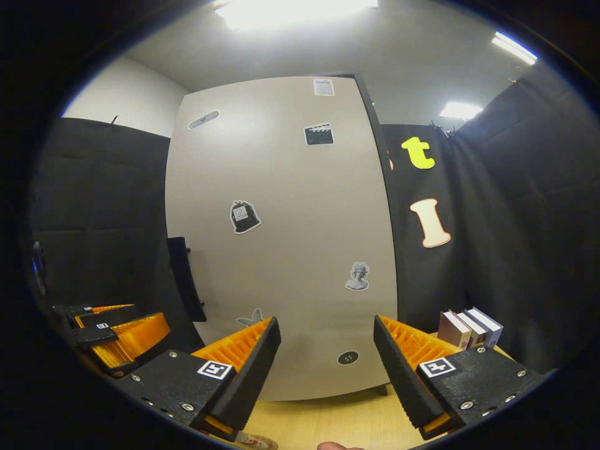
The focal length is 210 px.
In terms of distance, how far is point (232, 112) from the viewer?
28.8 centimetres

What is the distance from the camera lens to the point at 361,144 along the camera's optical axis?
0.986ft

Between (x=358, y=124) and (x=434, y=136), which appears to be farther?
(x=434, y=136)

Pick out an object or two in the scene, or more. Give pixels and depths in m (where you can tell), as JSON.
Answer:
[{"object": "ceiling", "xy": [299, 44]}, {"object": "table", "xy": [330, 425]}, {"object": "books", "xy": [463, 330], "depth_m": 0.286}]

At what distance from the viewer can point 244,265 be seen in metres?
0.281

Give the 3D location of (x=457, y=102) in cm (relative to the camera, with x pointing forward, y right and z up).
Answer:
(161.9, 213.0, 204.4)

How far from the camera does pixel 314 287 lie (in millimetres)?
285

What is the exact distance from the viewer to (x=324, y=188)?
0.294m

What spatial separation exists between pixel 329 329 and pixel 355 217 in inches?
8.21

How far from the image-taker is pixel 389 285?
292mm

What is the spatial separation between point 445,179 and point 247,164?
115.6 centimetres

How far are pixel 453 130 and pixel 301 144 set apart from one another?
4.364 ft

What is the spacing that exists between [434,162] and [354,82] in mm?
1005

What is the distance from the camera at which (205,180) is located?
0.281 metres

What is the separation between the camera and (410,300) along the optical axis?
0.761 meters

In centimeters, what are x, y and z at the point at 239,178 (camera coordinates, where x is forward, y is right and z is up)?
(28.5, -9.3, 7.9)

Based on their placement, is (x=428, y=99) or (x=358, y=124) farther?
(x=428, y=99)

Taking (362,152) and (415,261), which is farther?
(415,261)
